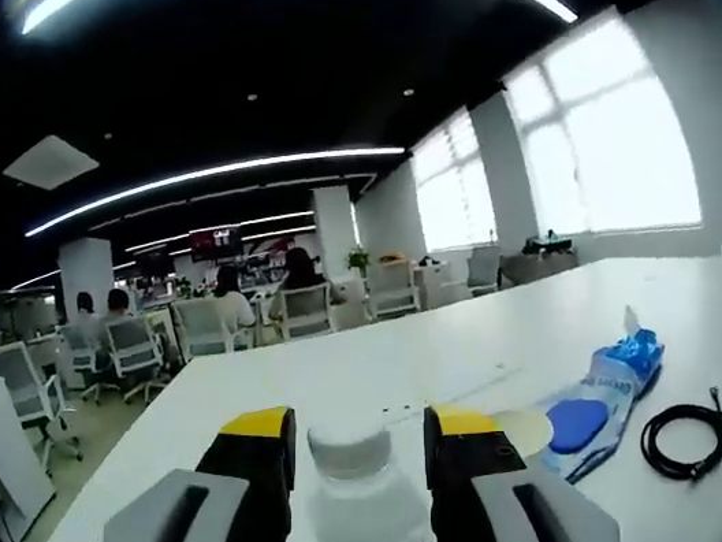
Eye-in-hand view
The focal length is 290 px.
**What is the distance between the camera and the point at (417, 348)?
(1) 110 cm
(2) 70 cm
(3) 28 cm
(4) 44 cm**
(2)

**For this image, determine the depth of the point at (312, 352).
(1) 45 cm
(2) 81 cm**
(2)

**Which would the camera see as farther away: the point at (146, 356) or the point at (244, 182)?
(1) the point at (146, 356)
(2) the point at (244, 182)**
(2)

